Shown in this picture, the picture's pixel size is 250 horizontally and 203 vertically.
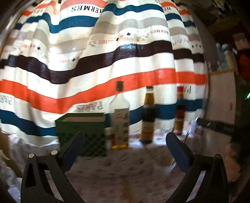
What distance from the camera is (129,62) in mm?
348

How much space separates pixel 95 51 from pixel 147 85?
24.3 cm

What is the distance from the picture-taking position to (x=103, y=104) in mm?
376

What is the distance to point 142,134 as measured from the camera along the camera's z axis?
393mm

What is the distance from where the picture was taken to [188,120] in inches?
16.42

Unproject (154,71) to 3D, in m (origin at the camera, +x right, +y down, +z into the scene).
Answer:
(0.122, -0.135, 0.366)

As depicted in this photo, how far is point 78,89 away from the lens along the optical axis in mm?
330

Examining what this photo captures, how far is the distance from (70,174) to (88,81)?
0.41 metres

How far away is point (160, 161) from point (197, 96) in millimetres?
391

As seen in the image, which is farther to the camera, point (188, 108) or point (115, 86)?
point (188, 108)

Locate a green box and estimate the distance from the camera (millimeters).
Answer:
(93, 130), 275 millimeters

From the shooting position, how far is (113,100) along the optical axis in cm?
33.9

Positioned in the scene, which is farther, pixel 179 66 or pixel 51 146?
pixel 179 66

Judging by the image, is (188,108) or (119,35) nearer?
(119,35)

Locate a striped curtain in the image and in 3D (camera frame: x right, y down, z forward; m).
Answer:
[109,54], at (-0.062, -0.205, 0.357)

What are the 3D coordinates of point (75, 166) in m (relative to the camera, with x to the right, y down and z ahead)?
(-0.194, 0.243, 0.286)

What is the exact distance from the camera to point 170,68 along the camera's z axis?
1.076ft

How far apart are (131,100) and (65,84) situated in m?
0.28

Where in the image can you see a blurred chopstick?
(129,192)

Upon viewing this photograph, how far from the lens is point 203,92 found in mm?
392
